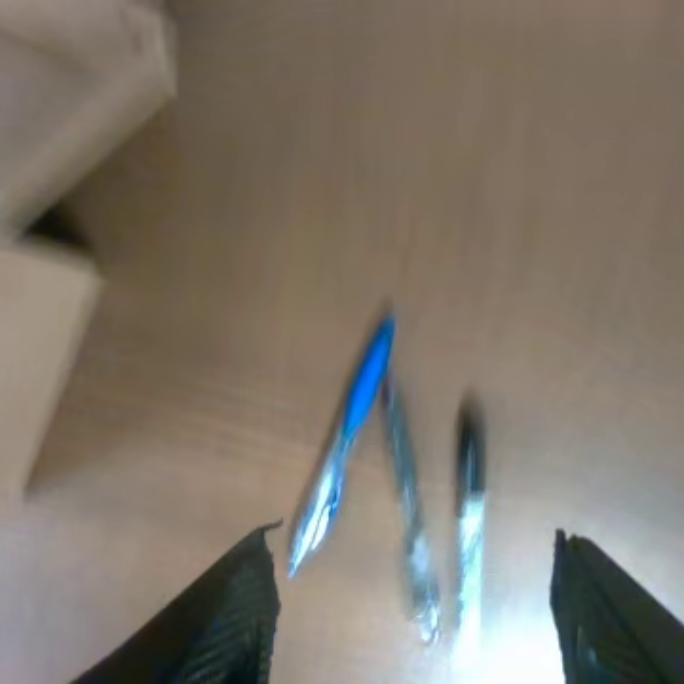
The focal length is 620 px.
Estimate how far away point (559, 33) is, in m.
0.341
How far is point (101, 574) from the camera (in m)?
0.331
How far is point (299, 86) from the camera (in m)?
0.334
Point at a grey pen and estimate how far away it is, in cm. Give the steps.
Location: (417, 557)
Edge pixels: (390, 373), (431, 642)
Span in pixels = sqrt((431 - 390)^2 + (642 - 373)^2) = 272 px
True span ≈ 15.1 cm
Depth = focal length * true span / span in pixels = 620 * 15.1 / 272 = 34.4 cm
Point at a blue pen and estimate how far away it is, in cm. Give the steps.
Location: (323, 494)
Edge pixels: (297, 571), (386, 318)
Span in pixels = sqrt((386 - 297)^2 + (571 - 318)^2) = 268 px
True span ≈ 14.6 cm
Depth = focal length * true span / span in pixels = 620 * 14.6 / 268 = 33.8 cm
